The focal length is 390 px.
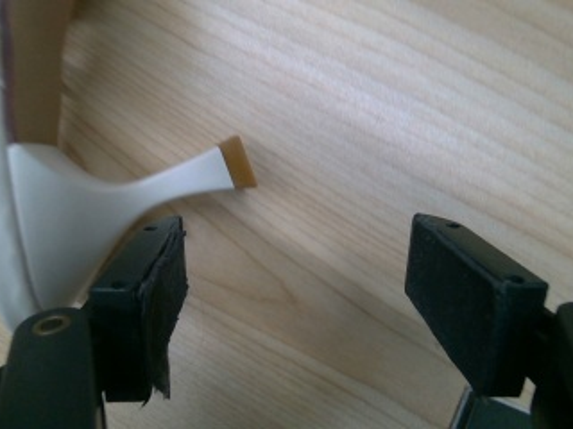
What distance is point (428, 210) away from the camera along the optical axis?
0.13 m

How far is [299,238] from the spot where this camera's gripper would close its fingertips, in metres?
0.01

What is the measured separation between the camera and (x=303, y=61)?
0.427 feet

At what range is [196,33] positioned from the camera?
0.425 ft

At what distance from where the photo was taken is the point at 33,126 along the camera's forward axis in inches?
3.39

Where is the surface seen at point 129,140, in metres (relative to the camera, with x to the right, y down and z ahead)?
(-0.052, -0.025, 0.126)

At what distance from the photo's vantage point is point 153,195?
0.10 m

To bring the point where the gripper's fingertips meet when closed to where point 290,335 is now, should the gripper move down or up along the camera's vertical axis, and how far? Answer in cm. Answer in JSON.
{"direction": "down", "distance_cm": 3.2}

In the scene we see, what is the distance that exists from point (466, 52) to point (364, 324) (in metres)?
0.10

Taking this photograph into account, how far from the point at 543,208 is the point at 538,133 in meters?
0.03

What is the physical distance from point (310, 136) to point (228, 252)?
0.152 feet

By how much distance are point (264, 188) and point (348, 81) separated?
45mm

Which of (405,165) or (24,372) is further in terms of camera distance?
(405,165)

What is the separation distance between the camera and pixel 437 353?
0.12 meters

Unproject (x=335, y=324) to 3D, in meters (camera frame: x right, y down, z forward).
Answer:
(0.015, 0.035, 0.124)

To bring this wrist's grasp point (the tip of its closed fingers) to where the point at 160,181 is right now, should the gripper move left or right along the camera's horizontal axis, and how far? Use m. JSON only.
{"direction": "left", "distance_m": 0.037}

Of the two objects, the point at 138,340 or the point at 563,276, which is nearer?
the point at 138,340

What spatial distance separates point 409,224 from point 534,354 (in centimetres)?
6.2

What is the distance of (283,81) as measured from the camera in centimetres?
12.9

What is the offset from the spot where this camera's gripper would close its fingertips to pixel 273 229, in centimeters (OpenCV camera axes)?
(-0.7, -0.2, 1.3)

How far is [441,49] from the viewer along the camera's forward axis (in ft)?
0.43

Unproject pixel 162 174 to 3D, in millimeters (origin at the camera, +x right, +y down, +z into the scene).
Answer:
(-34, -11, 106)

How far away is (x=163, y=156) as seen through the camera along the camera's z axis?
126 mm

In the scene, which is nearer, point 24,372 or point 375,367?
point 24,372

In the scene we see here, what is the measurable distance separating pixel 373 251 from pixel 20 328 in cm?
9.7
